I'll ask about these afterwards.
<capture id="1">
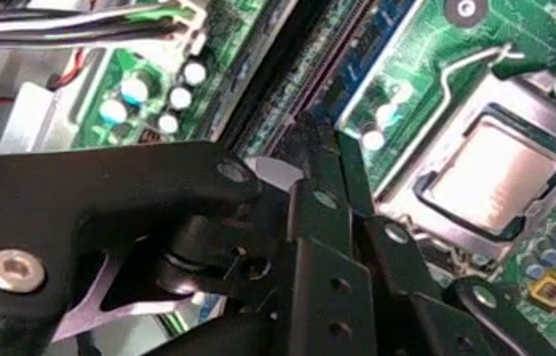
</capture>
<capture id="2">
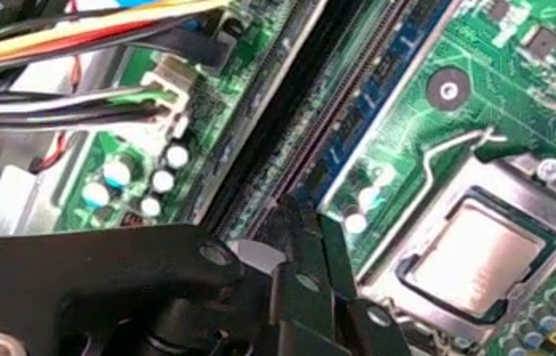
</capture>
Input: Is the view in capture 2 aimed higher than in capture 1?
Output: Yes
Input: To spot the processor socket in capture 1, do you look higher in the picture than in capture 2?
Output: Yes
